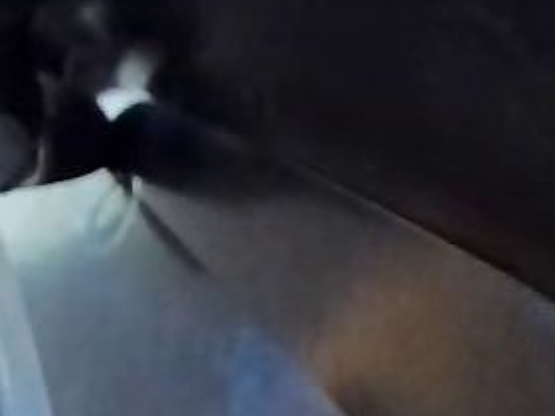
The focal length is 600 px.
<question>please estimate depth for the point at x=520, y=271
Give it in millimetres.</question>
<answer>73</answer>
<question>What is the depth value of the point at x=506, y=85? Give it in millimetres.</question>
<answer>72</answer>
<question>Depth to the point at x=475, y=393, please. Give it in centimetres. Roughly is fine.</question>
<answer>7</answer>
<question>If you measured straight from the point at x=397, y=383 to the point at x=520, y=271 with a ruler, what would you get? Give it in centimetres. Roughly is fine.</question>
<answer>2</answer>
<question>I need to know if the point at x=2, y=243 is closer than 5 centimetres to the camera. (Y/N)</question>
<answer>N.</answer>
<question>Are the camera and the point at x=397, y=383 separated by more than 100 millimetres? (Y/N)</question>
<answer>N.</answer>
